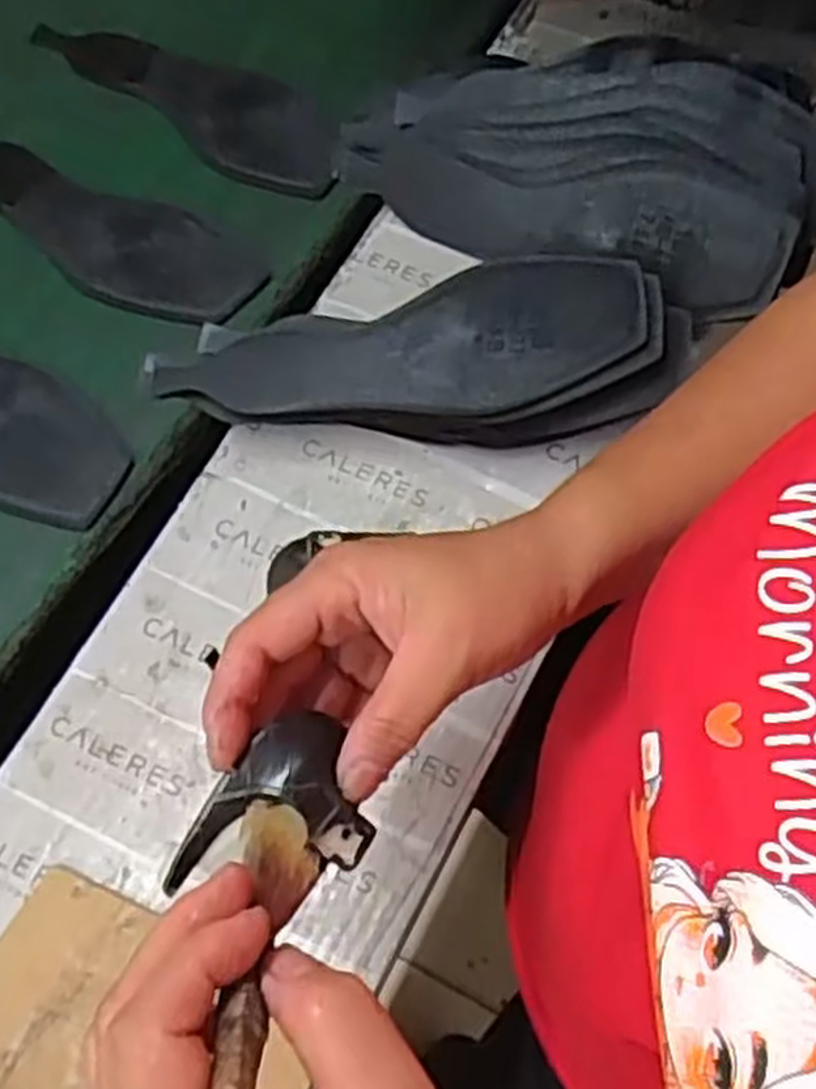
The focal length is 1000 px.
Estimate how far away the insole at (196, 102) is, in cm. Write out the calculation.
Opposite edges: (33, 43), (340, 136)
Actual size ≈ 20.6 cm
Size in the image = √((340 - 33)² + (136 - 43)²) = 321 px
Distance from the camera = focal length × actual size / size in the image = 1000 × 20.6 / 321 = 64.2 cm
